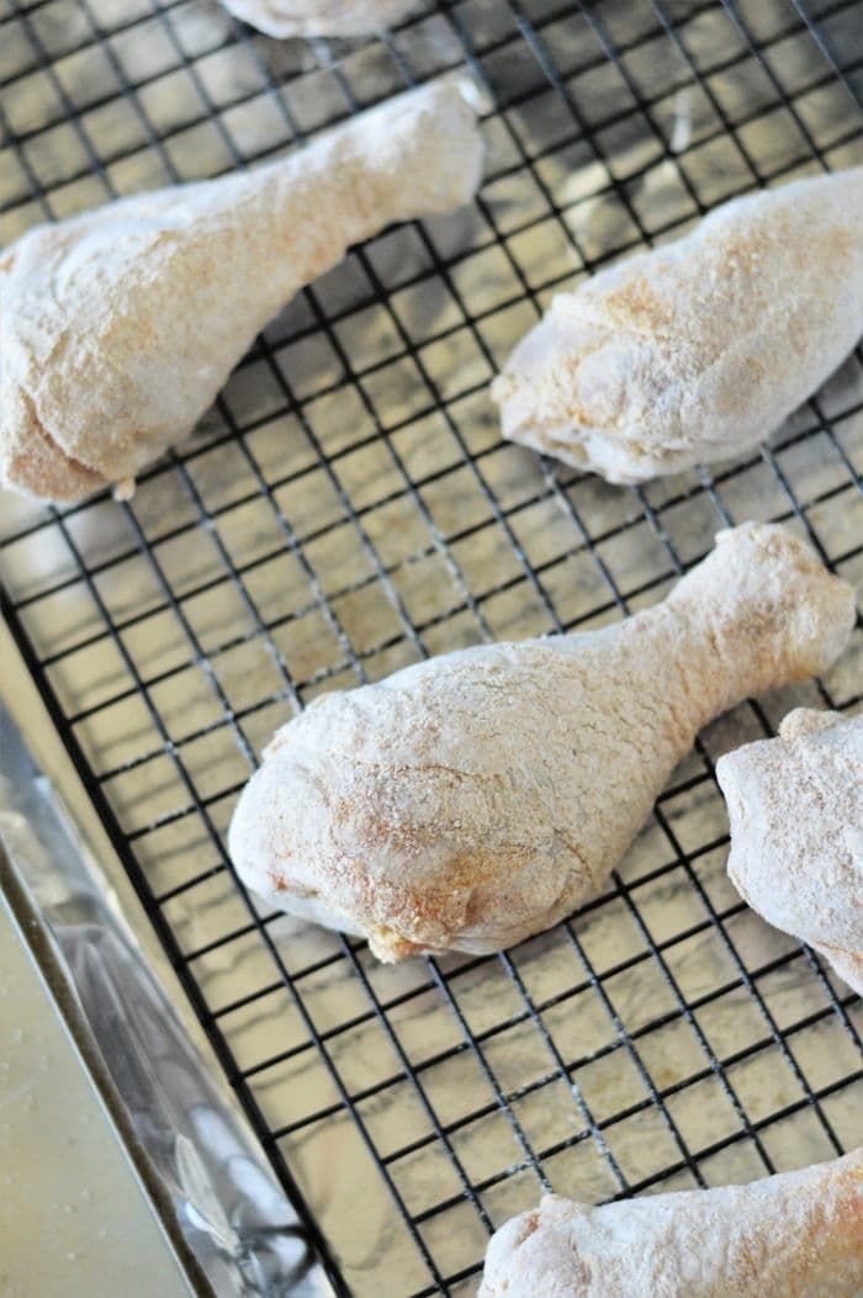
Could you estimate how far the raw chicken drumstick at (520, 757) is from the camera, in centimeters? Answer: I'd say 42.9 cm.
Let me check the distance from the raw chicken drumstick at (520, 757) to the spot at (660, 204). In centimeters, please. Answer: I'd say 13.2 cm.
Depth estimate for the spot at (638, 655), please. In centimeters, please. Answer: It's 44.2 cm away.
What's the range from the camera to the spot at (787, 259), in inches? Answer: The camera is 17.5 in from the spot at (787, 259).
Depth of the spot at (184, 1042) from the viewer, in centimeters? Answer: About 44.7 cm.
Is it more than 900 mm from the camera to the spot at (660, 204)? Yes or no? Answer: no
